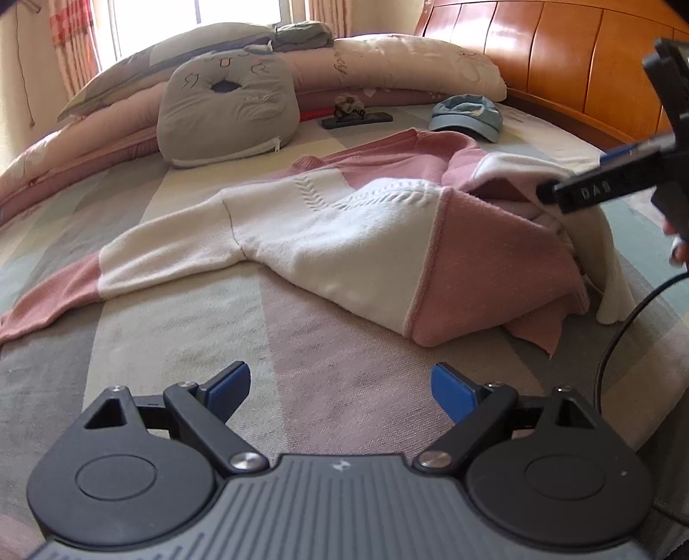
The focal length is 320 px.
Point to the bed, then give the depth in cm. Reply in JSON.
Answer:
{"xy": [181, 340], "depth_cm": 23.4}

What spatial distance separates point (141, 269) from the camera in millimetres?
290

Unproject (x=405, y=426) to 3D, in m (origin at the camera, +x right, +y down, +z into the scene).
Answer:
(0.039, 0.081, 0.178)

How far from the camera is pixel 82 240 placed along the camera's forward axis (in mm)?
387

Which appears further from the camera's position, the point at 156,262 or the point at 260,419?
the point at 156,262

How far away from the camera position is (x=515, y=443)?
0.200 ft

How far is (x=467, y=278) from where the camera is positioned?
19.7cm

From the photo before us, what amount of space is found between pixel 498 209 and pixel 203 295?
0.818ft

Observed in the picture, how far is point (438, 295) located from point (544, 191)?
0.378ft

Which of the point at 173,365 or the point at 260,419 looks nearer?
the point at 260,419

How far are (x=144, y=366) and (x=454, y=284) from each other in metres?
0.238

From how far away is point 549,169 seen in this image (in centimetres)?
19.5

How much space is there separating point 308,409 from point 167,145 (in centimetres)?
58.5

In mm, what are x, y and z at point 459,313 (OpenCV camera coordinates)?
(78, 15, 201)

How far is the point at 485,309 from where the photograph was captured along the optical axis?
19.7 cm

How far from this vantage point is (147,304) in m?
0.266

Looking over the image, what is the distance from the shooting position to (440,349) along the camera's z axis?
21.6cm

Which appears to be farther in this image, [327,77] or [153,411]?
[327,77]
